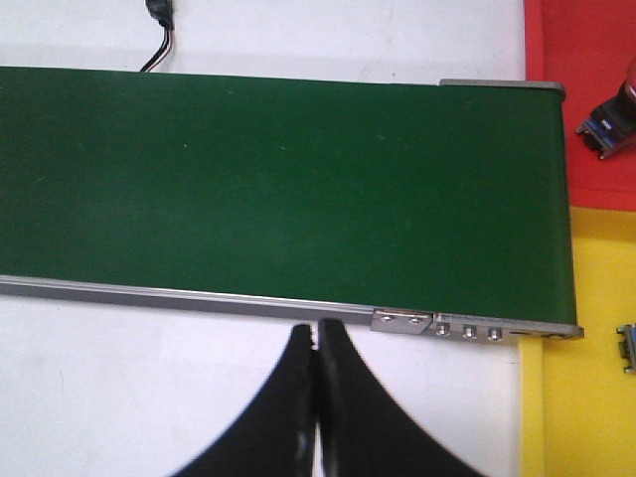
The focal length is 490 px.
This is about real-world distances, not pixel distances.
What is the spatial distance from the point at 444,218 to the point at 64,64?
1.178 feet

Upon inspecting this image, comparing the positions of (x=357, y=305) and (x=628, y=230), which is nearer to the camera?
(x=357, y=305)

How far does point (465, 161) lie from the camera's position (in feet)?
1.00

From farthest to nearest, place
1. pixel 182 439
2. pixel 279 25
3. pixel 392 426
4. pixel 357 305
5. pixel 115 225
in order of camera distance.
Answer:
pixel 279 25
pixel 182 439
pixel 115 225
pixel 357 305
pixel 392 426

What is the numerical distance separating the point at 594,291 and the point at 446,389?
123mm

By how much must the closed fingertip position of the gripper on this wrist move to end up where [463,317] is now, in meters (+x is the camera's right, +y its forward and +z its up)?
(0.079, 0.155, -0.018)

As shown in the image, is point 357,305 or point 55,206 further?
point 55,206

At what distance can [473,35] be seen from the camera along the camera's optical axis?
16.46 inches

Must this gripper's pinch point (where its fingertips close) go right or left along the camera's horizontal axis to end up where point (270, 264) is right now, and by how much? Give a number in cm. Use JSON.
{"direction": "left", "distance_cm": 2.9}

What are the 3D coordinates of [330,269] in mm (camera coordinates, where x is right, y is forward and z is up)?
(9, 287, -25)

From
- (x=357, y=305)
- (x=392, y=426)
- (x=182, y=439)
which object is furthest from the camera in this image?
(x=182, y=439)

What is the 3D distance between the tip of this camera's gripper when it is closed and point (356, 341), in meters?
0.23

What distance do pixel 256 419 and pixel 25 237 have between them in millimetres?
289

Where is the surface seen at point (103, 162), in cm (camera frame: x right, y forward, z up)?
(-13.8, 32.1, 4.2)

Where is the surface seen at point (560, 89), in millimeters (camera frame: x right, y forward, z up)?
(158, 316, 88)

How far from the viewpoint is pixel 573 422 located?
0.31 m

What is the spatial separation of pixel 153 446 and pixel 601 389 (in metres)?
0.29

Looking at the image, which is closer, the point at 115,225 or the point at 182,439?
the point at 115,225

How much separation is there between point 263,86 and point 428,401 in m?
0.24

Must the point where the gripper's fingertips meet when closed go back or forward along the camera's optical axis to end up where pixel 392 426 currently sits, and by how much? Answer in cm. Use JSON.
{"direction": "back", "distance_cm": 4.4}

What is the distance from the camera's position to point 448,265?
283 mm

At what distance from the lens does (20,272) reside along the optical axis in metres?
0.30

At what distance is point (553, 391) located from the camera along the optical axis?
1.045 feet

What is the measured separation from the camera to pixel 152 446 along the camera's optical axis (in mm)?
326

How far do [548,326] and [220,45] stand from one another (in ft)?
1.12

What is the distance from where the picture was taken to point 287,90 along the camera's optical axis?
1.081ft

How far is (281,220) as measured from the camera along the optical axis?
300 millimetres
